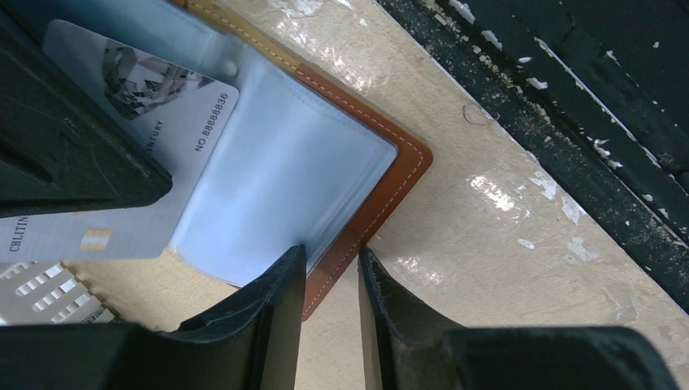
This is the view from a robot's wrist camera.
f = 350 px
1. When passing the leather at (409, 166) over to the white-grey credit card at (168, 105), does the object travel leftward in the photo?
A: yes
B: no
A
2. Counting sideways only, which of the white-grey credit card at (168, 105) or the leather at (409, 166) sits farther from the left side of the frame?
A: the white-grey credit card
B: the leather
B
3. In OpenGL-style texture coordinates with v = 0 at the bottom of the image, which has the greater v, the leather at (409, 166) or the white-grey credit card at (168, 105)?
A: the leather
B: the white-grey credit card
B
